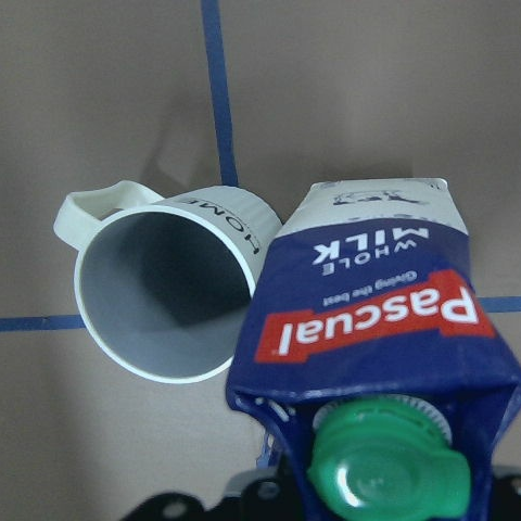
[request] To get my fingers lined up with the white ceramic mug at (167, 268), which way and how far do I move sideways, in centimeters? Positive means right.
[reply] -11
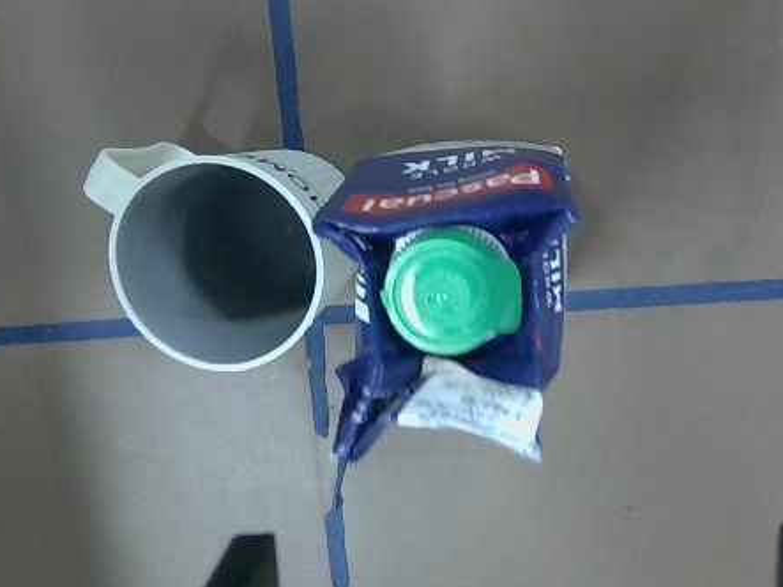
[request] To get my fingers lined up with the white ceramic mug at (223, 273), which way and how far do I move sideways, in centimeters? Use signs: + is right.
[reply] -12
